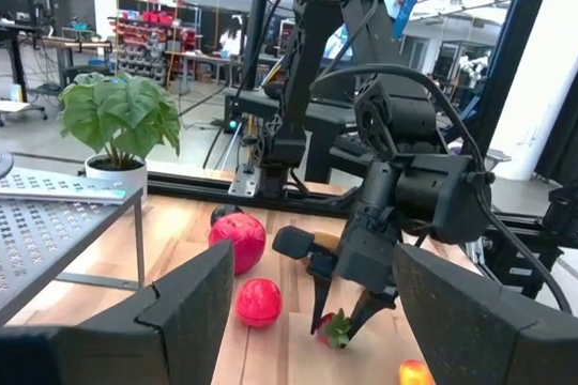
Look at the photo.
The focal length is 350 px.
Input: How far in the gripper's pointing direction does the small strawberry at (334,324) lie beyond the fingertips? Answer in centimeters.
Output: 21.1 cm
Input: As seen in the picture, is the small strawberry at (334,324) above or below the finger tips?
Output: below
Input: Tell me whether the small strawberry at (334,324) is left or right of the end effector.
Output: right
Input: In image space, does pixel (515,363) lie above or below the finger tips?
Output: below
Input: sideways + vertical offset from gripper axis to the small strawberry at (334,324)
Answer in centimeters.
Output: right by 4.5 cm / down by 20.6 cm
